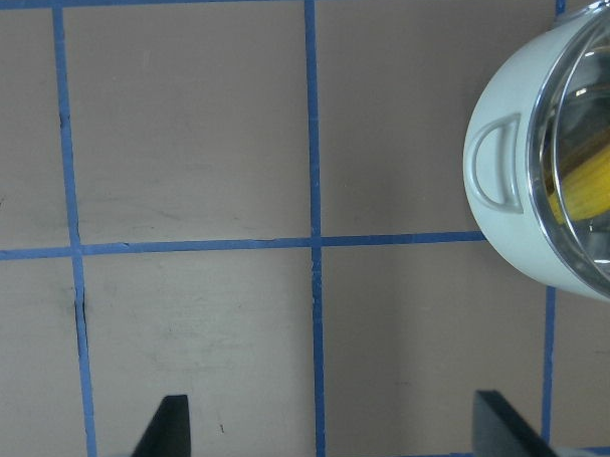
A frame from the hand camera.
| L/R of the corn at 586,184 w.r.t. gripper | Right |
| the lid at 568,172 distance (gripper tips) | 35 cm |
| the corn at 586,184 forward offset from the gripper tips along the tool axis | 23 cm |
